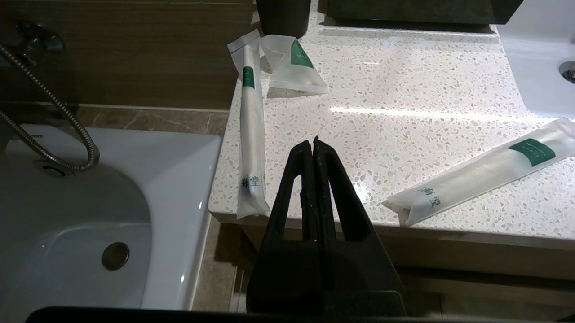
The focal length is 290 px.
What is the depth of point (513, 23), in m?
0.510
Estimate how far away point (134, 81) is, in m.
0.581
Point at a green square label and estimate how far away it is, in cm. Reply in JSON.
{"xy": [248, 71], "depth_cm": 30.7}
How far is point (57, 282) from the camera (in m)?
0.844
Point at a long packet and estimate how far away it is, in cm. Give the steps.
Position in the image: (526, 155)
Edge pixels: (477, 156), (492, 189)
Size in the image = √((492 − 477)² + (189 − 156)²) = 36 px
Actual size ≈ 3.4 cm
Distance from the camera = focal length × actual size ÷ size in the image = 290 × 3.4 ÷ 36 = 27.4 cm
